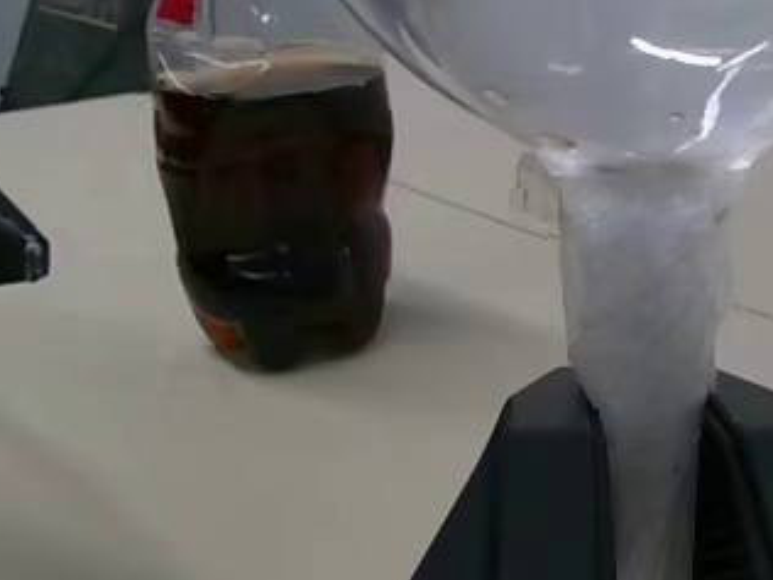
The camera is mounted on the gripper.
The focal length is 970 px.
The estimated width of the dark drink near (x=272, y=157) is 6.1 centimeters.
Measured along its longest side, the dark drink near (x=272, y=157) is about 8.8 centimeters.
